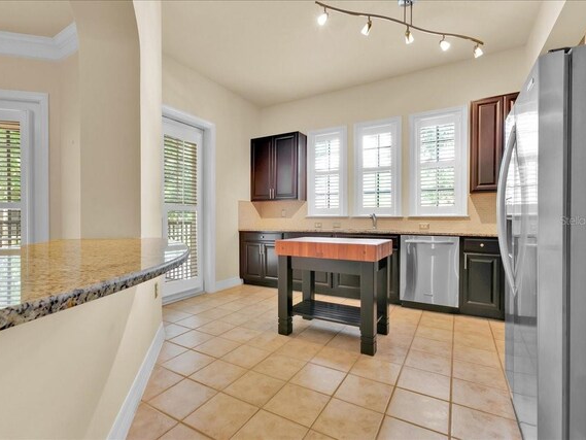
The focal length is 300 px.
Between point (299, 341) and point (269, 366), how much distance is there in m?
0.51

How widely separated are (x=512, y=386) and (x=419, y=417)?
602 millimetres

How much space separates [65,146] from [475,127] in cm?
452

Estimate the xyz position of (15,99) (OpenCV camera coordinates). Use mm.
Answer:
(-2798, -1216, 2938)

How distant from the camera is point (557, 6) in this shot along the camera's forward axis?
2.42 m

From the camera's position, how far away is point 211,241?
4341 millimetres

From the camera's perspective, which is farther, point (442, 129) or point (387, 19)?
point (442, 129)

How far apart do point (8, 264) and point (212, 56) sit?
3.72 metres

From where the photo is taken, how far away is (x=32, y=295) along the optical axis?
42cm

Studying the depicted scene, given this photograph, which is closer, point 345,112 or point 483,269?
point 483,269

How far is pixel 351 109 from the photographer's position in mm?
4610

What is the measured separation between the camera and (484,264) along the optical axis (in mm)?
3291

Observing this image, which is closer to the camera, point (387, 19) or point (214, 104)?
point (387, 19)

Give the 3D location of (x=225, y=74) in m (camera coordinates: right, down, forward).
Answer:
(-0.96, -2.03, 4.19)

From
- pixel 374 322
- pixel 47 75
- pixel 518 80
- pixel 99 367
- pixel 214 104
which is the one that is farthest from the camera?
pixel 214 104

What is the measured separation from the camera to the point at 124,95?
1.81 meters

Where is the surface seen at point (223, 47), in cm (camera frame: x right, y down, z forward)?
(-82, -202, 351)

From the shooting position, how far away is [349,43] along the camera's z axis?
3469 mm

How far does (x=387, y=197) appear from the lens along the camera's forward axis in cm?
432

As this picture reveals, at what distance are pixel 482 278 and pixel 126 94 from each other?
12.1 ft

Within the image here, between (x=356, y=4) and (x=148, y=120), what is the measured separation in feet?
7.18

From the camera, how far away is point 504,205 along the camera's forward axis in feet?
5.69

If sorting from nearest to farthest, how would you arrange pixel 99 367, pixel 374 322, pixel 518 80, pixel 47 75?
pixel 99 367 < pixel 374 322 < pixel 47 75 < pixel 518 80
